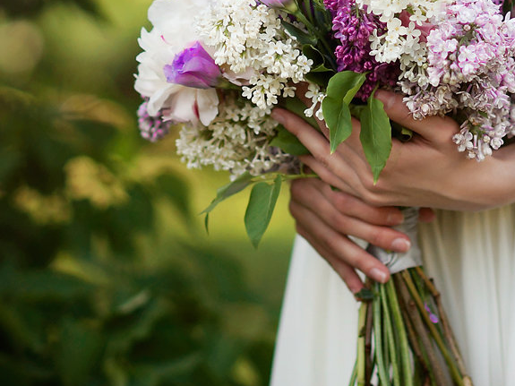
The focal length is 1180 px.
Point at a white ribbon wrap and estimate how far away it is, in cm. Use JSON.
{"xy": [401, 256], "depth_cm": 97.8}
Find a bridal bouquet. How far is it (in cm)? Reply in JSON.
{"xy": [372, 37], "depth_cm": 82.7}
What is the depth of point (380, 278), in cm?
95.5
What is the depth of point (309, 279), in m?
1.122
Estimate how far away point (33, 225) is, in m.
1.387
